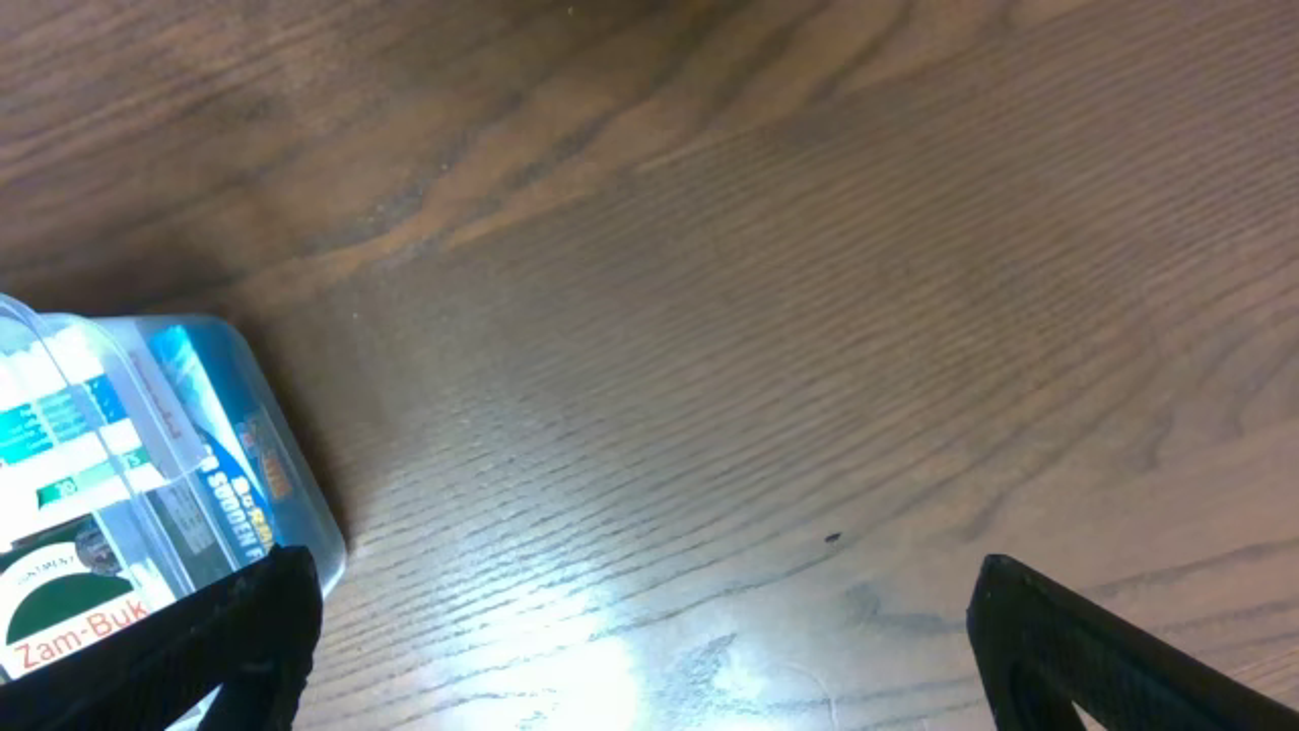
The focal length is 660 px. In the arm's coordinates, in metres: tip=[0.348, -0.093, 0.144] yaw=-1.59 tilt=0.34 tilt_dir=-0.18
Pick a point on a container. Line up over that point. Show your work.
Container: at (155, 476)
Going straight down, the gripper lands at: (624, 415)
Error right in the image: about -0.141 m
Error up in the image: about -0.009 m
Image right, in the arm's axes = (cos(yaw), sin(yaw)) = (cos(-1.59), sin(-1.59)) = (-0.019, -1.000)
Image up, in the arm's axes = (-sin(yaw), cos(yaw)) = (1.000, -0.019)
Move = error right * image right + error up * image up = -0.141 * (-0.019, -1.000) + (-0.009) * (1.000, -0.019) = (-0.006, 0.141) m
Goal = tip + move = (0.348, -0.093) + (-0.006, 0.141) = (0.342, 0.048) m
Length of the move = sqrt((-0.006)^2 + 0.141^2) = 0.141 m
Already lined up (within 0.02 m)? 0.141 >= 0.02, so no
